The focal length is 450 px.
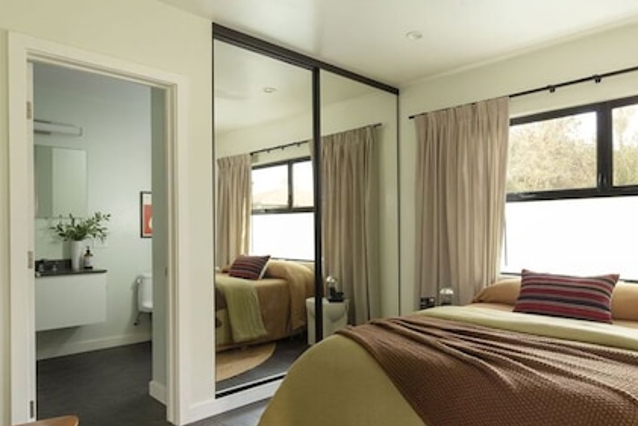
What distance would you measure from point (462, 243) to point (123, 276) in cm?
355

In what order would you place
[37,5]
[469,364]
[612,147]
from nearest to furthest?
1. [469,364]
2. [37,5]
3. [612,147]

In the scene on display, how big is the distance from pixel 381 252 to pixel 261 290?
1.28 meters

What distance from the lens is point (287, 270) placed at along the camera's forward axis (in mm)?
3667

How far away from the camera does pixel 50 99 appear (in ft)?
15.4

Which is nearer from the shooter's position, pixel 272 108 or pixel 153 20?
pixel 153 20

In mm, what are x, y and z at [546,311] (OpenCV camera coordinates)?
(1408, 610, 2577)

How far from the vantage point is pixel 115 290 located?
16.2 feet

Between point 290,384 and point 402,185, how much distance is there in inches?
102

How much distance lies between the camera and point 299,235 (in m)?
3.66

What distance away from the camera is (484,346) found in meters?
1.86

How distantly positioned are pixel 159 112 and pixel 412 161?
2174 mm

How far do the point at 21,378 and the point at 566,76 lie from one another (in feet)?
12.5

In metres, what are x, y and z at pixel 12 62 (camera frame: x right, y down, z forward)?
(-1.45, -0.72, 2.39)

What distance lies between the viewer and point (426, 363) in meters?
1.72

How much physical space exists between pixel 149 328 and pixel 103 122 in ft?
7.32

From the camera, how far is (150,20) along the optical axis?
2.84m

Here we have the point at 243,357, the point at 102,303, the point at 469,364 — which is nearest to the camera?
the point at 469,364

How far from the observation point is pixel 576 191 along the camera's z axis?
3.10m

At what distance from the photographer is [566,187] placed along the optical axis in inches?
125

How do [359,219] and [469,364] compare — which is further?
[359,219]

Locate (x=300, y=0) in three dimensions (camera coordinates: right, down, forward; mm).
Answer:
(-90, -1258, 2729)

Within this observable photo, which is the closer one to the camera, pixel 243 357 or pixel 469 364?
pixel 469 364
